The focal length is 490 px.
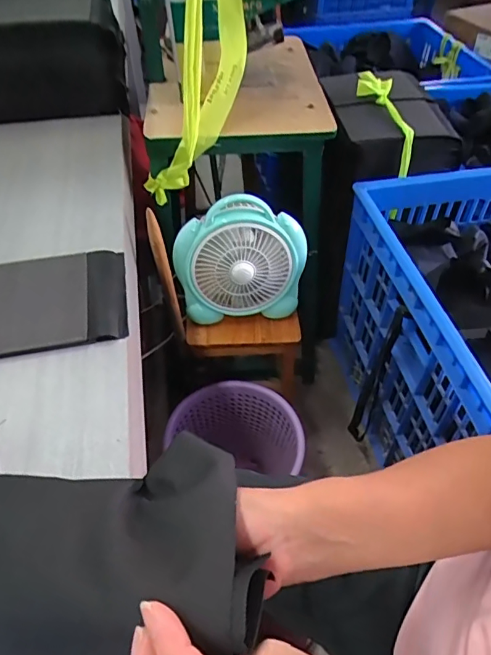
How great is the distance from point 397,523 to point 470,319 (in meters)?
0.62

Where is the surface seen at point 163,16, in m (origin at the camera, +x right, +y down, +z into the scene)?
(-0.145, -0.553, 0.876)

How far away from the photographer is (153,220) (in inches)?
29.24

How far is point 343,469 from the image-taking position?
1.21 m

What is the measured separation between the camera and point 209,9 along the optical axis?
0.78 metres

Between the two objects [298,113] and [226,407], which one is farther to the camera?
[226,407]

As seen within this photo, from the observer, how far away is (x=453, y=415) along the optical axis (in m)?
0.78

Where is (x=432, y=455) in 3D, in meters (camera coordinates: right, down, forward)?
(0.139, 0.095, 0.367)

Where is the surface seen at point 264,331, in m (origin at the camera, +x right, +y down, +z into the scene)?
(0.037, 0.008, 0.966)

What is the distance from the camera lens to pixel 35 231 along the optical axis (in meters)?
0.69

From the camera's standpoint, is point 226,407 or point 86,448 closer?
point 86,448

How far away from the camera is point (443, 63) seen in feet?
6.09

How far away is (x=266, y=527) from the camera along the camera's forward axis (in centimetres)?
29.1

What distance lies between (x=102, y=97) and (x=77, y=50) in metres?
0.09

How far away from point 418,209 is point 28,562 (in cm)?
101.3

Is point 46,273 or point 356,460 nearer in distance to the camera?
point 46,273

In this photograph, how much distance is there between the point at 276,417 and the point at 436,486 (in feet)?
2.39

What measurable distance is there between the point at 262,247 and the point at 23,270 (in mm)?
407

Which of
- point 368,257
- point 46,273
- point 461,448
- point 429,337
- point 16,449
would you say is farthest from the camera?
point 368,257

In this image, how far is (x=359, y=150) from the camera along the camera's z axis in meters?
1.02

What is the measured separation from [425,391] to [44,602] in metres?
0.74

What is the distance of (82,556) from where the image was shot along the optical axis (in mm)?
266

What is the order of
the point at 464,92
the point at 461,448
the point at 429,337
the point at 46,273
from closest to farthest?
the point at 461,448 → the point at 46,273 → the point at 429,337 → the point at 464,92
